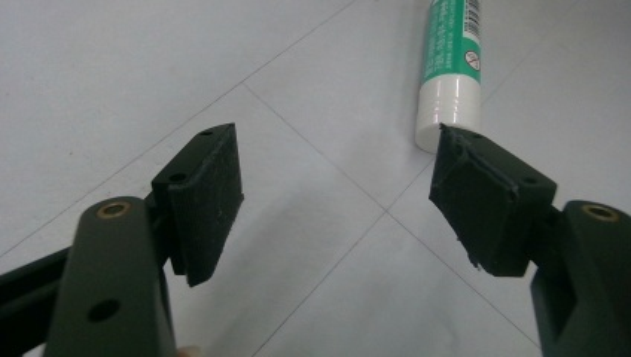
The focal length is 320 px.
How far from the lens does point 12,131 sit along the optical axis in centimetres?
14.2

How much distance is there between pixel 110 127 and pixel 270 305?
0.351ft

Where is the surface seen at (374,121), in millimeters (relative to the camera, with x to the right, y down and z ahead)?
(28, -27, 154)

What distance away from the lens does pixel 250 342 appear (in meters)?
0.115

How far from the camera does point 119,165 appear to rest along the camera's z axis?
0.139 m

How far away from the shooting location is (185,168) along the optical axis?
81 mm

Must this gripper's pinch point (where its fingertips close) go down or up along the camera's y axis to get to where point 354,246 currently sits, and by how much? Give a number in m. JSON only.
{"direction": "down", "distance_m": 0.032}

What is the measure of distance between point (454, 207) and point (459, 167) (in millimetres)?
12

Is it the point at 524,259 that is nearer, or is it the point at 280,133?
the point at 524,259

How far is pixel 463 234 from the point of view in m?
0.091

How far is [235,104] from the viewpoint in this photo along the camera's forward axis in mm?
154

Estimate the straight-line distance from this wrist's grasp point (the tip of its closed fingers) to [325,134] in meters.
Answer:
0.045

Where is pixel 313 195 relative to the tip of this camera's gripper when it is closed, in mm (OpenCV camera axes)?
(-6, 12, 31)

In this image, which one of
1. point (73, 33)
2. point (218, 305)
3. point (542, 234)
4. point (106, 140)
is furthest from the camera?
point (73, 33)

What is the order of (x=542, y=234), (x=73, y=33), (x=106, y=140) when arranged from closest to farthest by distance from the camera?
(x=542, y=234) → (x=106, y=140) → (x=73, y=33)

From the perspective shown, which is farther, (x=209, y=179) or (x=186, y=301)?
(x=186, y=301)

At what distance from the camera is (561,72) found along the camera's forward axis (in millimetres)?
171

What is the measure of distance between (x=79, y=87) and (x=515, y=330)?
0.710 feet

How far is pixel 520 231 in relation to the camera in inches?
2.94

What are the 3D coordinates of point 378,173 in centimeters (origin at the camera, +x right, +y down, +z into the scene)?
(2.8, -0.2, 14.4)

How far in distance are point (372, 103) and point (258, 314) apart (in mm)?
107

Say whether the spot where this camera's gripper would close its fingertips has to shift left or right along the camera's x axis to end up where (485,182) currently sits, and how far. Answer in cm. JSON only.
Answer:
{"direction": "right", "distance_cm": 3.7}

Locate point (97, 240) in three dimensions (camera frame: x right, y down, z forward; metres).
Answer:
(-0.045, 0.013, 0.066)

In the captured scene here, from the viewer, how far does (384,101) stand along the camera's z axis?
15.9 centimetres

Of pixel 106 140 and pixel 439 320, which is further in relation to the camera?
pixel 106 140

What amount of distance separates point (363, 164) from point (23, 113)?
0.513 ft

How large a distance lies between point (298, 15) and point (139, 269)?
16.1cm
